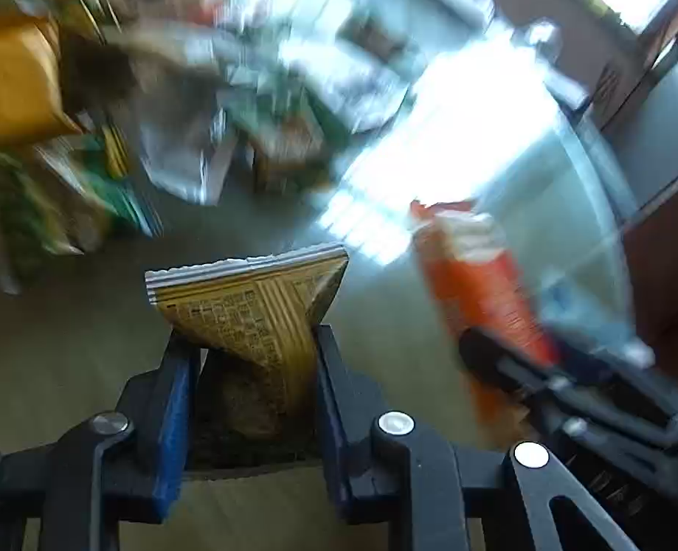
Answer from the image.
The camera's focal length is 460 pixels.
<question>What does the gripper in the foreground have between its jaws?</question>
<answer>A yellow-brown packet</answer>
<question>Kindly provide the distance between the spot at pixel (493, 243) and the spot at pixel (581, 94). Measure in mm. Roughly is fine.</question>
<answer>616</answer>
<question>ok so the small yellow-brown snack packet at (259, 312) and the spot at pixel (356, 355), which one is further away from the camera in this shot</question>
<answer>spot at pixel (356, 355)</answer>
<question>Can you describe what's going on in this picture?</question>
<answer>A black two-jawed gripper is in the foreground over a shiny, round-edged table, with another dark gripper-like tool at the right beside an orange-red packet. A blurry heap of colourful packages sits toward the upper left, and bright light reflects off the tabletop.</answer>
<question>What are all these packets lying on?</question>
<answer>A glass-topped table</answer>
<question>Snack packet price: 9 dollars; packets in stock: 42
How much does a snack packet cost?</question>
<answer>A snack packet costs 9 dollars.</answer>
<question>What distance separates the small yellow-brown snack packet at (259, 312) from the spot at pixel (254, 236)? Measure in mm. Roughly is fine.</question>
<answer>135</answer>
